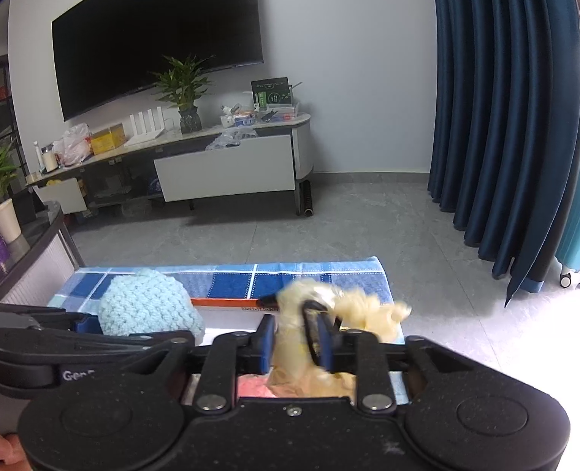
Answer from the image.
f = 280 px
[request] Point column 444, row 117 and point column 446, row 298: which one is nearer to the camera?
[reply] point column 446, row 298
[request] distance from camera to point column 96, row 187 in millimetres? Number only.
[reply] 1235
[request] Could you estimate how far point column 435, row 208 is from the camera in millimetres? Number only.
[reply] 1246
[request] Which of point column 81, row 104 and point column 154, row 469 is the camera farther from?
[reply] point column 81, row 104
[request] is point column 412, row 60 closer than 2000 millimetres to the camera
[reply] Yes
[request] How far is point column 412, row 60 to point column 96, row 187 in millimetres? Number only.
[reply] 1734
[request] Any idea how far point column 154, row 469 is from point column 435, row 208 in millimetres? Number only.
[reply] 1428
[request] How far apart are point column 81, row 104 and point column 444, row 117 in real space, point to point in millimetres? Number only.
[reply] 1887
